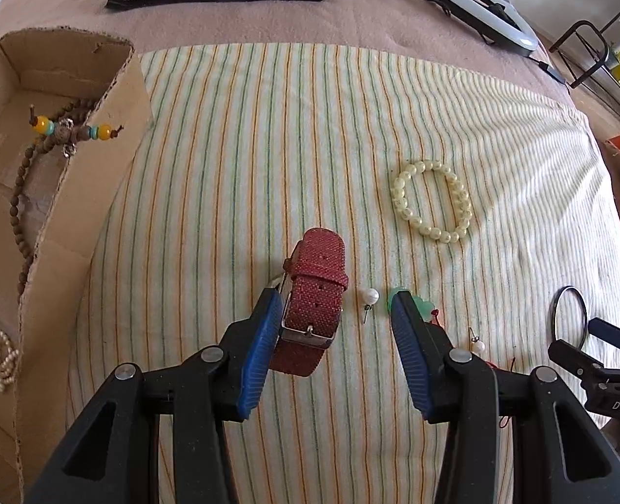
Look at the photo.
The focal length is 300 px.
In terms of distance to the camera, between the spot at pixel column 528, row 132 and the spot at pixel column 100, row 277 the larger belongs to the spot at pixel column 528, row 132.
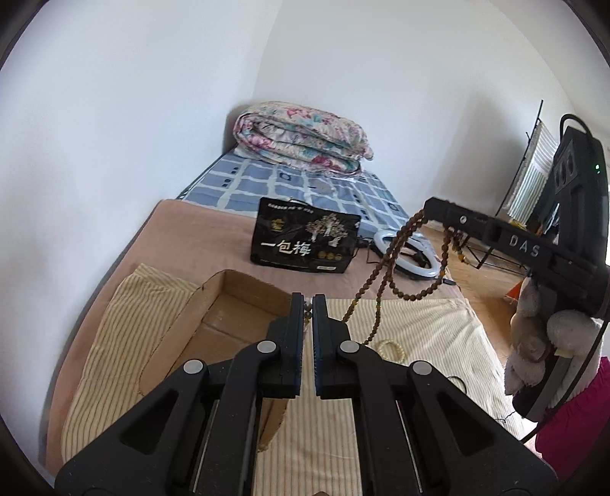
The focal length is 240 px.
In terms of distance to the camera, between the spot at pixel column 479, row 201 and the spot at pixel column 385, row 86 the larger belongs to the spot at pixel column 479, row 201.
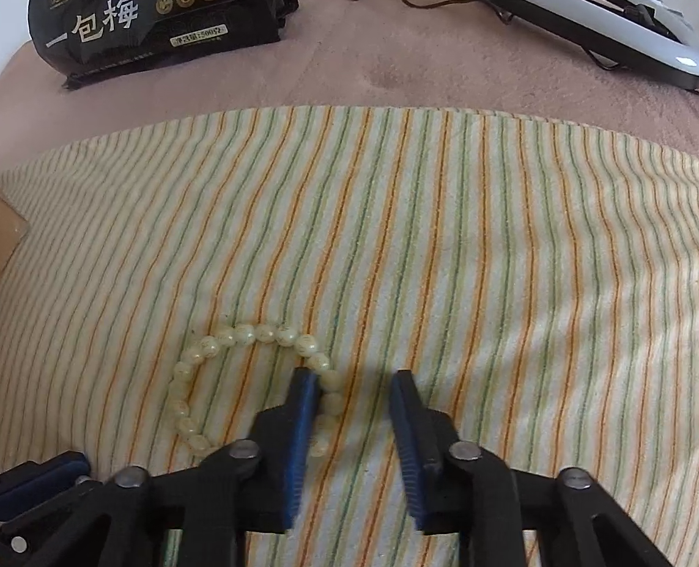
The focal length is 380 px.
In terms of distance to the camera, between the spot at pixel column 180, row 23 and the spot at pixel column 534, row 288 the larger belongs to the spot at pixel column 180, row 23.
